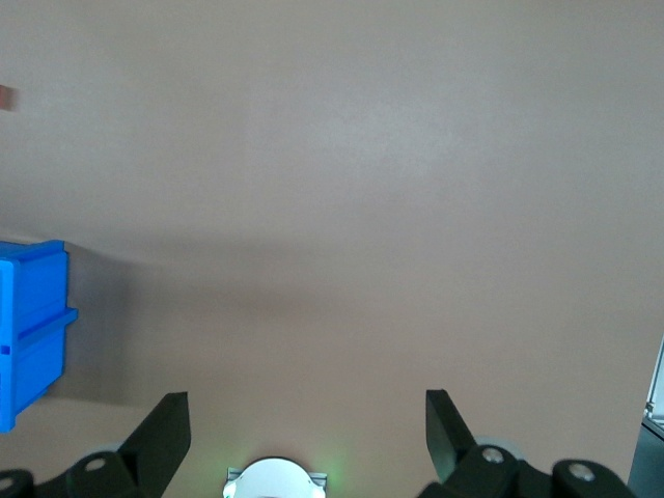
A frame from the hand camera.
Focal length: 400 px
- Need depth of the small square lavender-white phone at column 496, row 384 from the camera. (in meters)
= no small square lavender-white phone in view
- From where this photo was taken, how far away is the blue bin at column 31, row 332 (meters)?
= 0.582
